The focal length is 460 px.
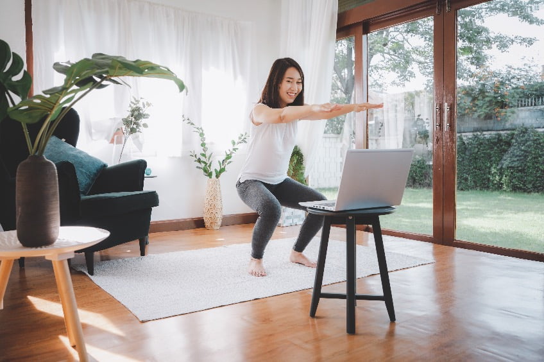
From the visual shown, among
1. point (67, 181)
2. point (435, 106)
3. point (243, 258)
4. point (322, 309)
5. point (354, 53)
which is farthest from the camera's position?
point (354, 53)

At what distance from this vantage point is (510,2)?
3242 mm

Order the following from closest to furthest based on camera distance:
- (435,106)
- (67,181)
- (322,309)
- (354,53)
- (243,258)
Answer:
1. (322,309)
2. (67,181)
3. (243,258)
4. (435,106)
5. (354,53)

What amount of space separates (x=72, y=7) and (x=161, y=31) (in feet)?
2.47

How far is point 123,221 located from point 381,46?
8.95 ft

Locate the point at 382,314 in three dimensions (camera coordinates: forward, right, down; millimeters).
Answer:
(1954, 466, 567)

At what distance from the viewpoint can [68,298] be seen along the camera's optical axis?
1.49 m

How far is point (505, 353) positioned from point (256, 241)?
1430mm

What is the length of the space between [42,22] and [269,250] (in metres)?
2.53

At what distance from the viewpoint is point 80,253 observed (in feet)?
10.7

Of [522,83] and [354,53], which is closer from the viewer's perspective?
[522,83]

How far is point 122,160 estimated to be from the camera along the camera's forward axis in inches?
157

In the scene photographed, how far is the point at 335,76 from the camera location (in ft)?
15.0

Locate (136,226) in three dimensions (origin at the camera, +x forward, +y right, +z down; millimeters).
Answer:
(2916, -858, 290)

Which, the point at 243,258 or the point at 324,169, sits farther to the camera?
the point at 324,169

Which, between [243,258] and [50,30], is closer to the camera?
[243,258]

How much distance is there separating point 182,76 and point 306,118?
205 cm

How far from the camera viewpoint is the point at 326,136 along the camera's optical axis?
4.68 m

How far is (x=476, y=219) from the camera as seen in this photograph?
3.47 m

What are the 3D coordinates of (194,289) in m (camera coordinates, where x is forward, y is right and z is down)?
(2.35, -0.39, 0.55)

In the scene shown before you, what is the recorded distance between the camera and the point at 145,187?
4152mm

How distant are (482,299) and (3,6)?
12.5 feet

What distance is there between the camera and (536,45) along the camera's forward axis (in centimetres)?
311
